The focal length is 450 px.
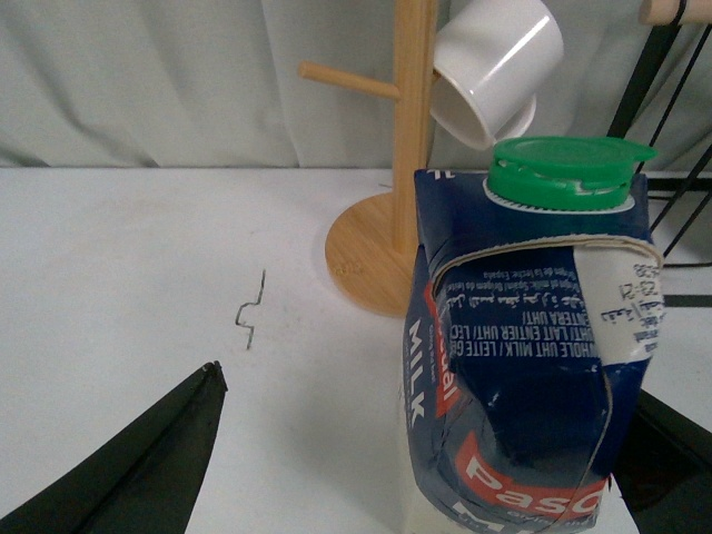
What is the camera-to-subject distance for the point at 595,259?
0.078 meters

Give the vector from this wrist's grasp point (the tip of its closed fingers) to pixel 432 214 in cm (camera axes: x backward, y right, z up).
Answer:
(0.2, 0.8, 3.5)

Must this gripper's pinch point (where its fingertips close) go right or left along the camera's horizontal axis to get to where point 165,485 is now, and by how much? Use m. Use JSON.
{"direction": "left", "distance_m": 0.042}

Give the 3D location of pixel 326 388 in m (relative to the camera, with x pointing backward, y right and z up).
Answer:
(-0.286, -0.019, -0.074)

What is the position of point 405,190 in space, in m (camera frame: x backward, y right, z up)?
(-0.294, 0.033, 0.055)

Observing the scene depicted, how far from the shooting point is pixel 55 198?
1.424 feet

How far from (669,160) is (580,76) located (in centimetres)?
12.6

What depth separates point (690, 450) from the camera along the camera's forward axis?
0.073 meters

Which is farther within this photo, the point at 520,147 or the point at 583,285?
the point at 520,147

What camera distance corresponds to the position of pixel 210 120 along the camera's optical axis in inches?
14.99

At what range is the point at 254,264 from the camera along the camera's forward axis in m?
0.362

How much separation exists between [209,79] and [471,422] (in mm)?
341

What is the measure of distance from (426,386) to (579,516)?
0.056m

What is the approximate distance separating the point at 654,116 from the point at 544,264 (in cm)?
33.0

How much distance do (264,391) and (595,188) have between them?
24.6 cm

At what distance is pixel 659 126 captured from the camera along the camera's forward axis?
12.57 inches

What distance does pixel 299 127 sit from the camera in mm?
377

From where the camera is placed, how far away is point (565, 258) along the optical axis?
3.14 inches

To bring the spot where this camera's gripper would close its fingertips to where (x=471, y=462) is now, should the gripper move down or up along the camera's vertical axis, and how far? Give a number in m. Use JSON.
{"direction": "down", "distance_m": 0.018}

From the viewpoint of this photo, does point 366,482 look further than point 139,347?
No

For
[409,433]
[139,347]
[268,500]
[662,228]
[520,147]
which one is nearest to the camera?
[520,147]

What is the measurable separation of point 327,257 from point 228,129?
0.153m

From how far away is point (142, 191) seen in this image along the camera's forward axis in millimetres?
432

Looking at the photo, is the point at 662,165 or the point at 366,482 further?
the point at 662,165

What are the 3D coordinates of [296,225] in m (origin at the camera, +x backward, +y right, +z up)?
(-0.388, -0.052, 0.042)

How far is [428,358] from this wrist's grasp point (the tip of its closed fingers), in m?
0.041

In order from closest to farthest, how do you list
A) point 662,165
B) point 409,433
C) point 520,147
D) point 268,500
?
point 520,147
point 409,433
point 268,500
point 662,165
